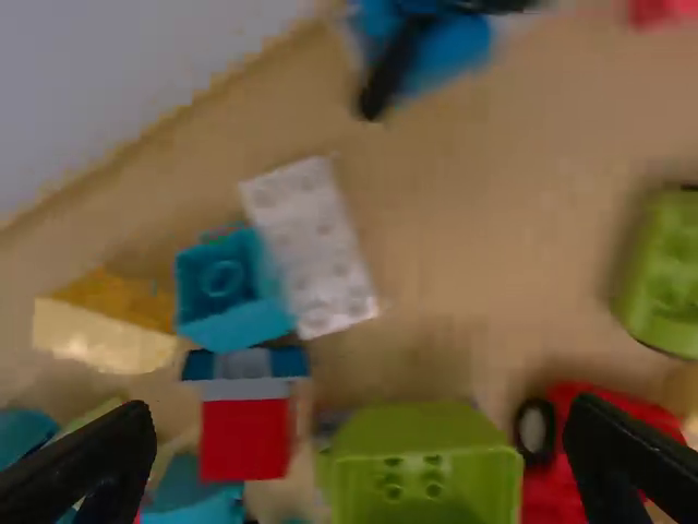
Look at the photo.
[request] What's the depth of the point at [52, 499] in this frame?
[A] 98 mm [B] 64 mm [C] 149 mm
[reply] [B]
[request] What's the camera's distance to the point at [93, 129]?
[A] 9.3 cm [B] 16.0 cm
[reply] [B]
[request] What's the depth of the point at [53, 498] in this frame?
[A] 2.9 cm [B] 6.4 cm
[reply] [B]
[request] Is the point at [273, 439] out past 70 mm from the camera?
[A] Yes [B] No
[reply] [A]
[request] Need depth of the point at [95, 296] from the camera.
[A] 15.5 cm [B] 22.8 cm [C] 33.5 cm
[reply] [A]
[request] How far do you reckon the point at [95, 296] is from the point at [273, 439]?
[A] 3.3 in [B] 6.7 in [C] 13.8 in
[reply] [A]
